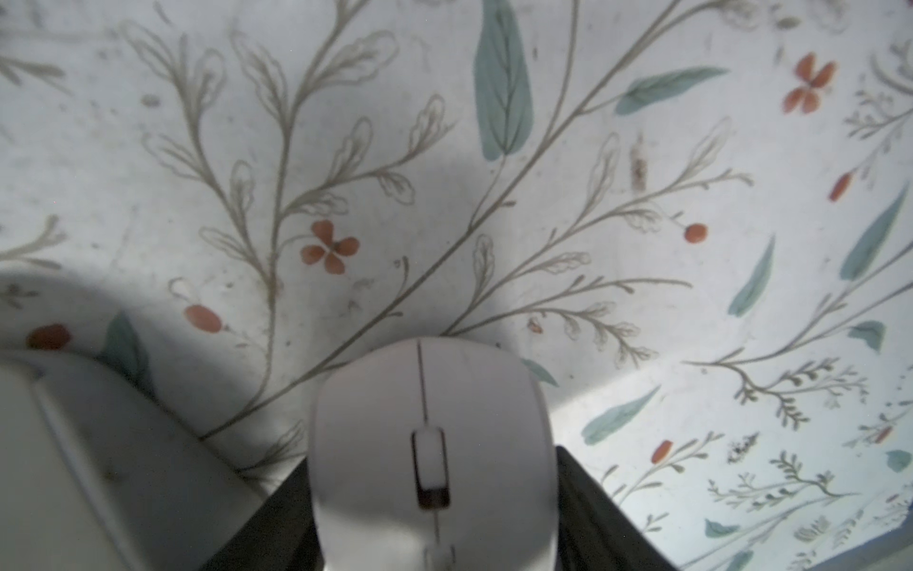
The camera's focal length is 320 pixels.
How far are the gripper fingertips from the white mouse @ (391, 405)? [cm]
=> Approximately 3.4 cm
